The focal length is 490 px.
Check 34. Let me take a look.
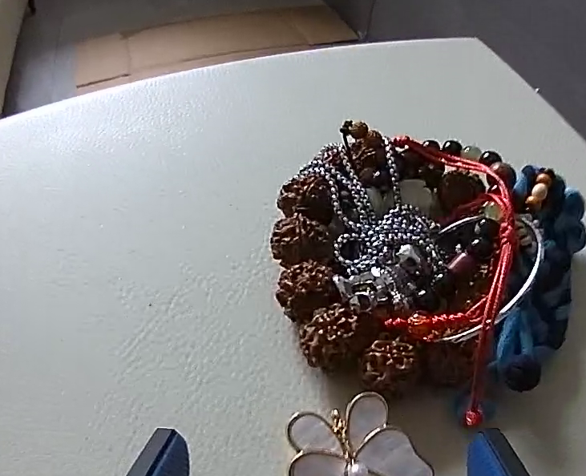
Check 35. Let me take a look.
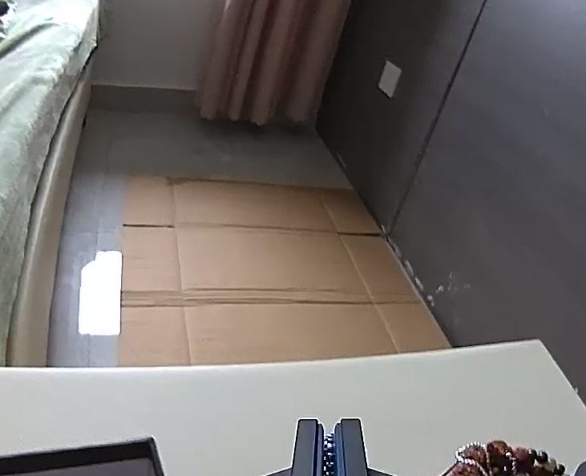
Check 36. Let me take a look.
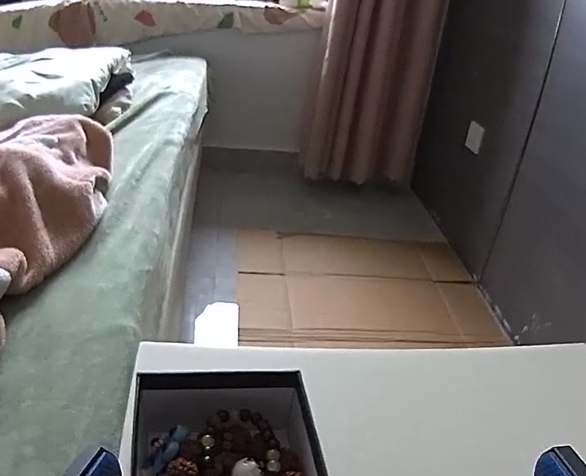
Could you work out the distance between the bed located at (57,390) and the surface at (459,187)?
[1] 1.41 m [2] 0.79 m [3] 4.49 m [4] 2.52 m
[1]
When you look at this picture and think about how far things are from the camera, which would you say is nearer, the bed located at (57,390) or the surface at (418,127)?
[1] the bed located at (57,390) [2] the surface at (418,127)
[1]
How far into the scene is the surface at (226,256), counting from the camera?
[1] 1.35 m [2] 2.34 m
[1]
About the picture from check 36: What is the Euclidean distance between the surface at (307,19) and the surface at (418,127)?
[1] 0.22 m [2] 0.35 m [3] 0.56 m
[3]
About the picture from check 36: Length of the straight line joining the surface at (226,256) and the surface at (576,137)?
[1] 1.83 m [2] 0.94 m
[2]
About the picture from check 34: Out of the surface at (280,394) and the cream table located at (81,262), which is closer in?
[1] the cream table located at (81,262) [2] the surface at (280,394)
[2]
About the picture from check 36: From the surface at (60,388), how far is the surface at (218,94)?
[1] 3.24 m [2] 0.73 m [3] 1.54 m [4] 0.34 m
[3]
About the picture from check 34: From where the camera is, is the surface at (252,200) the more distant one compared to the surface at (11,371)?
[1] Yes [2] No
[1]
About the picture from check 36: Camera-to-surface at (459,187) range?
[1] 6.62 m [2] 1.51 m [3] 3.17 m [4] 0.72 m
[2]
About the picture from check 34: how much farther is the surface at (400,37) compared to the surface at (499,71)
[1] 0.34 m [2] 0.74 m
[2]
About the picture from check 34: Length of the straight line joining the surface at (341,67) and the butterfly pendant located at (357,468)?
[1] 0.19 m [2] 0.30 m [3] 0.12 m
[1]
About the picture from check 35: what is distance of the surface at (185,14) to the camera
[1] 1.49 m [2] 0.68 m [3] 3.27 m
[1]
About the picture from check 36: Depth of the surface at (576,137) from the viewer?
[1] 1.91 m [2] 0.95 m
[2]
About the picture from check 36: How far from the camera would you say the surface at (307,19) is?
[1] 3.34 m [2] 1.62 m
[2]
